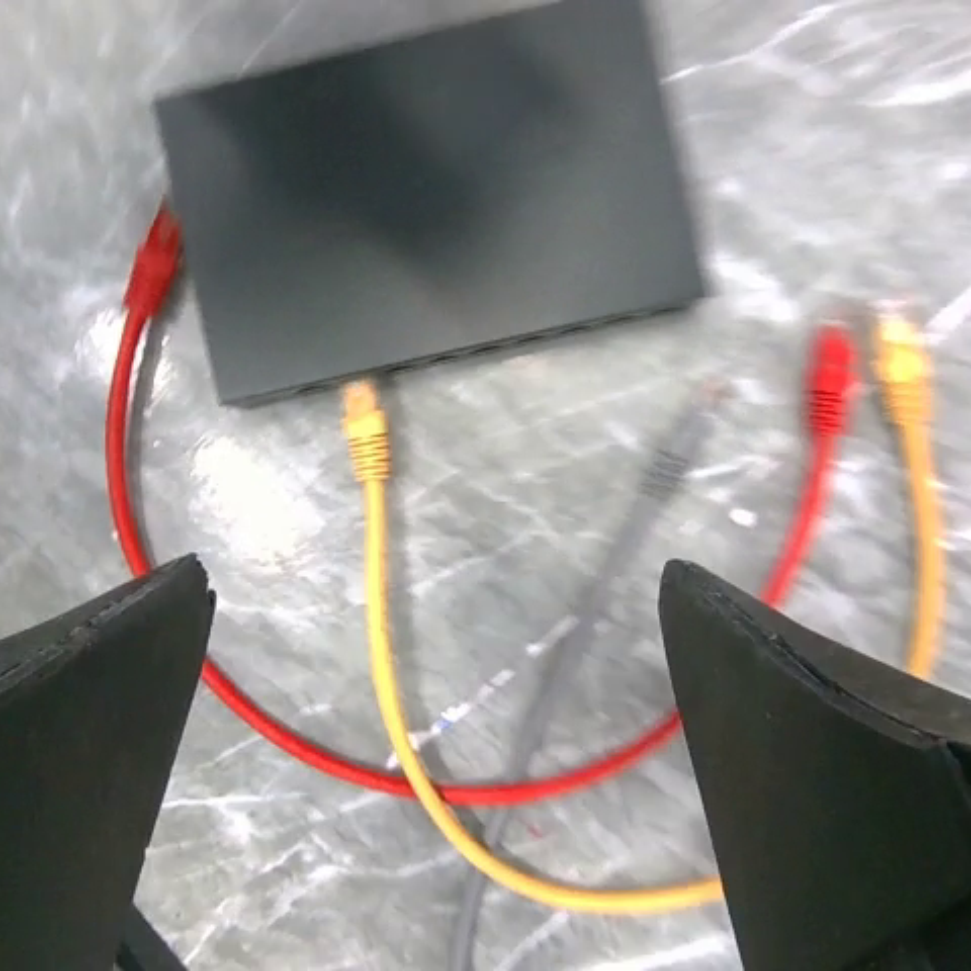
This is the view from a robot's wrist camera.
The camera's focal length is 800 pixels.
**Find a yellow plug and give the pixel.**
[367, 429]

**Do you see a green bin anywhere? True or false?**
False

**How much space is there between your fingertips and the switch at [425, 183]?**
14.6 cm

